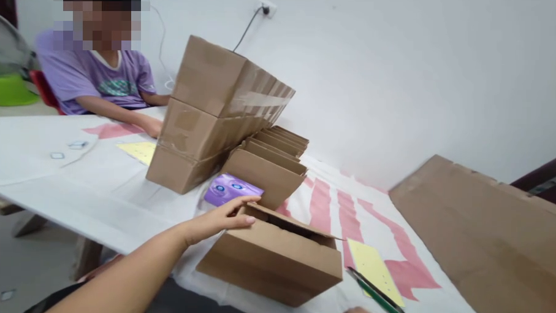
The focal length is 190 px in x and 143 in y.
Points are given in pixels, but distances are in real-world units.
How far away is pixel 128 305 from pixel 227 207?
0.595 ft

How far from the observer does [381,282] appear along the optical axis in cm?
48.2

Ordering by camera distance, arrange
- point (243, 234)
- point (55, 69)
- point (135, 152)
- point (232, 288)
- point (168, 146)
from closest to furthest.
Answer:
1. point (243, 234)
2. point (232, 288)
3. point (168, 146)
4. point (135, 152)
5. point (55, 69)

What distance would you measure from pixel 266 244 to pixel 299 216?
0.338 meters

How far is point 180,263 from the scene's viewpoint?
12.80 inches

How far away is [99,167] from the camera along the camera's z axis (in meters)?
0.474

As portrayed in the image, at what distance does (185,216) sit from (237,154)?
0.225 meters

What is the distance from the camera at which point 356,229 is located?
26.85 inches

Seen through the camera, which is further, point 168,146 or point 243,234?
point 168,146

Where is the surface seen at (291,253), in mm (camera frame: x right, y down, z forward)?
(21, 199, 288)

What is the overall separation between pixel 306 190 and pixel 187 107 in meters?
0.610

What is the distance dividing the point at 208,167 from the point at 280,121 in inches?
35.49

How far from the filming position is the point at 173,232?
264mm

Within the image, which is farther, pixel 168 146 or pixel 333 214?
pixel 333 214

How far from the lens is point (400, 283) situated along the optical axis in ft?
1.654

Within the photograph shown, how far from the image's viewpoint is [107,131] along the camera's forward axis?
0.631 meters

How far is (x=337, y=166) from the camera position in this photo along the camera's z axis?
1.373 metres

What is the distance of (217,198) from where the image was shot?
1.591 ft

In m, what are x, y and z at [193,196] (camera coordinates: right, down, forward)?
(-0.217, 0.137, 0.482)

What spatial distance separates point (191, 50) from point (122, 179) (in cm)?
40.9

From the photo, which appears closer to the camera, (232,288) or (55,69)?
(232,288)

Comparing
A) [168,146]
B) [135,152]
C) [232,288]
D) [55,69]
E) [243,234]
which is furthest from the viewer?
[55,69]

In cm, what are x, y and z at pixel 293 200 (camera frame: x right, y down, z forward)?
(5.6, 21.1, 69.0)
